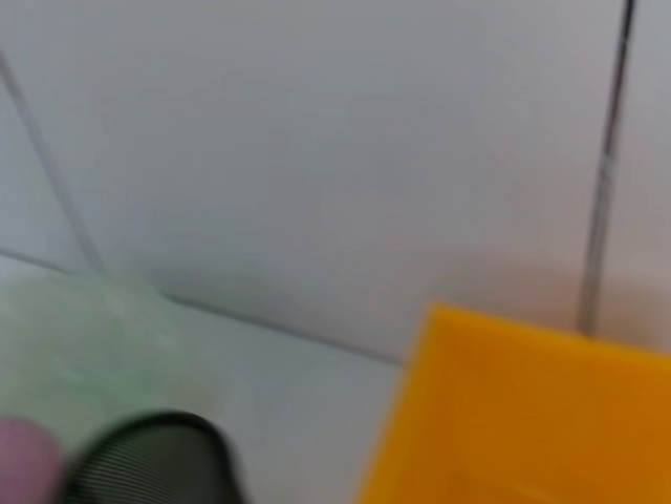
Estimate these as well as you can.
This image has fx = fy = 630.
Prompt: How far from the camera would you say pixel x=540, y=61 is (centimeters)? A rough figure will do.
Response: About 29 centimeters.

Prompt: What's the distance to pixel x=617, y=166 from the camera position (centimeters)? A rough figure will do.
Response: Looks like 32 centimeters.

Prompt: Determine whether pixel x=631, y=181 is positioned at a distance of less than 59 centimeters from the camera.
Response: yes

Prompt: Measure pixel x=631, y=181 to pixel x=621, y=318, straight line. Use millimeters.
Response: Approximately 93 millimeters.

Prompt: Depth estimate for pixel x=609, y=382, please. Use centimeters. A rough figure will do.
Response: Approximately 32 centimeters.

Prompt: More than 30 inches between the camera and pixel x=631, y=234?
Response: no

